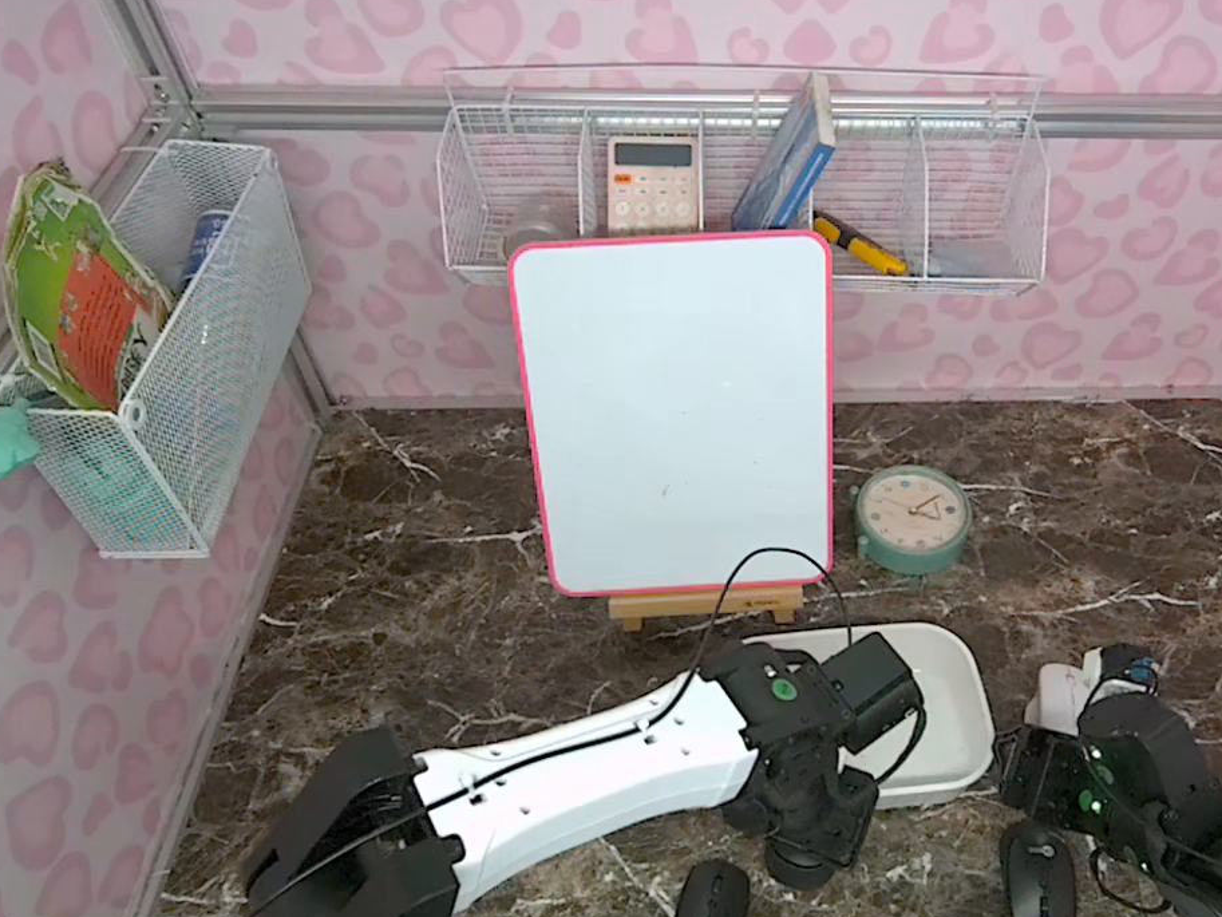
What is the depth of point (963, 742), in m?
0.936
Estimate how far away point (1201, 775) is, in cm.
64.3
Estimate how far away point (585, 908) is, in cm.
85.5
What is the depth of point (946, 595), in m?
1.055
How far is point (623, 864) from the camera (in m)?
0.876
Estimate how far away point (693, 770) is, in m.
0.529
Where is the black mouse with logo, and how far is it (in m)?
(716, 897), 0.839 m
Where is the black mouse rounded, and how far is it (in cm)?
(1044, 860), 84.9 cm
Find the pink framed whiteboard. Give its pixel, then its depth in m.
(657, 481), 0.942 m
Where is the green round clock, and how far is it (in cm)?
(912, 520), 108.0 cm
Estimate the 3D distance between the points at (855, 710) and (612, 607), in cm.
40.2
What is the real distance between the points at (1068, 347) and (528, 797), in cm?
94.0
